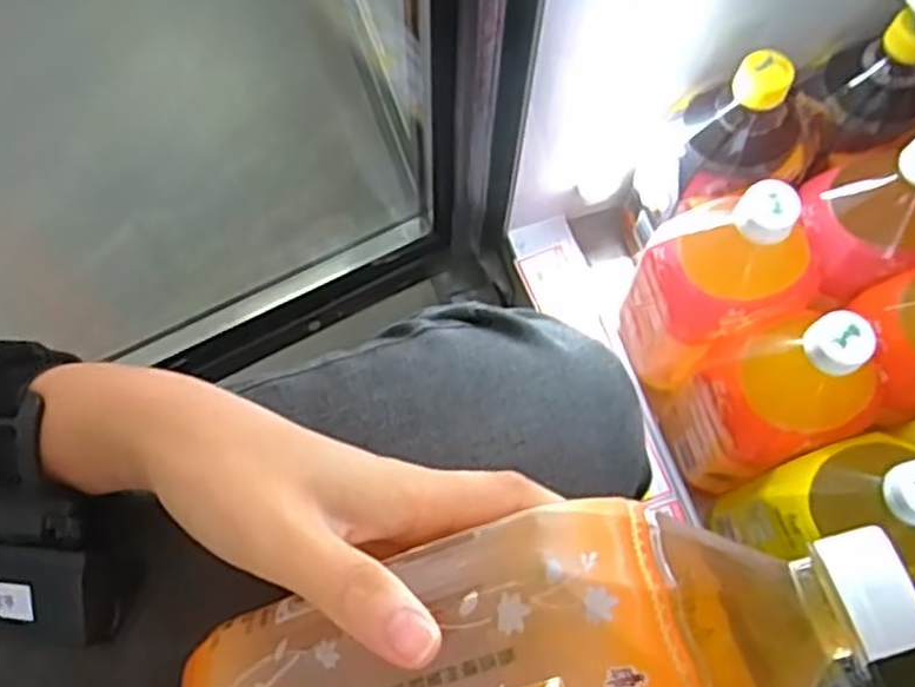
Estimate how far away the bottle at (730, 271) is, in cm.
54.2
